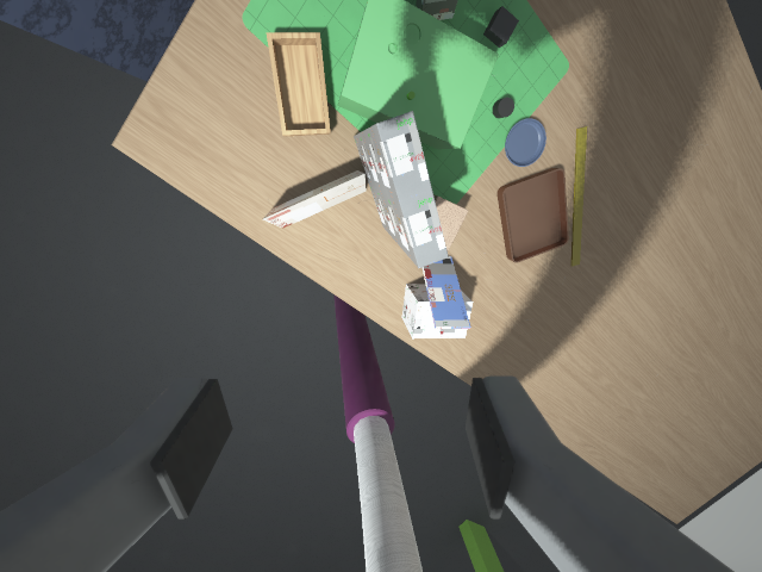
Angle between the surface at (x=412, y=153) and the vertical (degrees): 90°
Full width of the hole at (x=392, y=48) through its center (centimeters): 0.9cm
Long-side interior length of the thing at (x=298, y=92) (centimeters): 8.8cm
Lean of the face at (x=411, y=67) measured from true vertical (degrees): 90°
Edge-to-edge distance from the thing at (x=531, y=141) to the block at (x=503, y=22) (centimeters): 9.1cm
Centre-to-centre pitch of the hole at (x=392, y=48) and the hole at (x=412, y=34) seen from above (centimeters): 2.3cm
